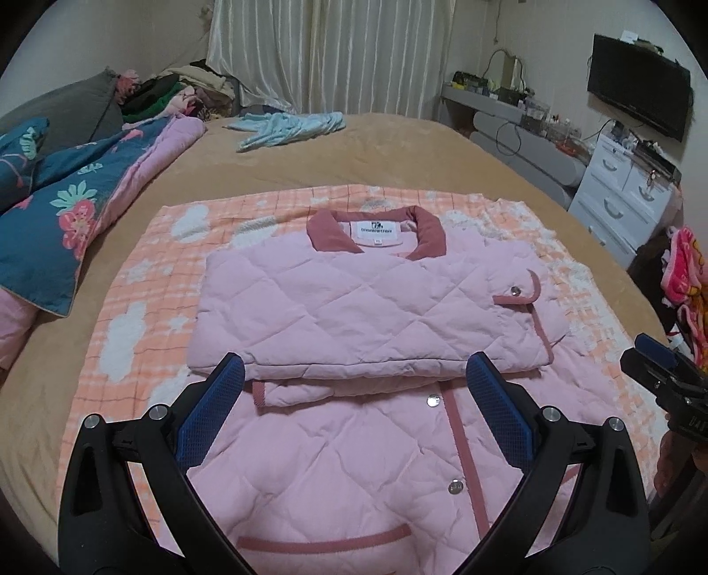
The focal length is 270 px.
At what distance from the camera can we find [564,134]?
1267 millimetres

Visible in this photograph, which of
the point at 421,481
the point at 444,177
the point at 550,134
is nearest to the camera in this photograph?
the point at 421,481

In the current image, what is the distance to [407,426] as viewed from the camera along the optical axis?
239 mm

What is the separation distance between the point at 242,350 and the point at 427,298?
7.90 inches

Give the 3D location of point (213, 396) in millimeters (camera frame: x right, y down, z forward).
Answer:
(-49, 40, 81)

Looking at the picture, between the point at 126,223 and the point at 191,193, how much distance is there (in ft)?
0.666

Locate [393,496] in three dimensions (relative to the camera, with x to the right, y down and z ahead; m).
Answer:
(0.035, 0.188, 0.181)

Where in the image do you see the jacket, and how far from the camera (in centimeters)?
(354, 305), 28.4 centimeters

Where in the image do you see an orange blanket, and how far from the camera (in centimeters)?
(146, 283), 38.3 centimeters

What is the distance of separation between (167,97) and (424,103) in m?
2.347

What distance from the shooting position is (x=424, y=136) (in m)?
1.105

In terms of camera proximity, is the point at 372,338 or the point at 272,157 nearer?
the point at 372,338

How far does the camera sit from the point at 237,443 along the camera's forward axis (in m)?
0.207

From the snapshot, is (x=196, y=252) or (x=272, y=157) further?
(x=272, y=157)

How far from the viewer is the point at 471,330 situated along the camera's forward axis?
0.890ft

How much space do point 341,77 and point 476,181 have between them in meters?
2.090

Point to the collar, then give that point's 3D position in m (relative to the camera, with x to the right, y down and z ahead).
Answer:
[376, 221], at (0.042, -0.111, 0.493)

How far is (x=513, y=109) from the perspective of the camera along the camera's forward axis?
62.88 inches

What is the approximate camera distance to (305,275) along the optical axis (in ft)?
1.036

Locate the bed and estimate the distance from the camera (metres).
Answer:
(398, 146), 0.941 metres

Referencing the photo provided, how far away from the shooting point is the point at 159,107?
1148 mm
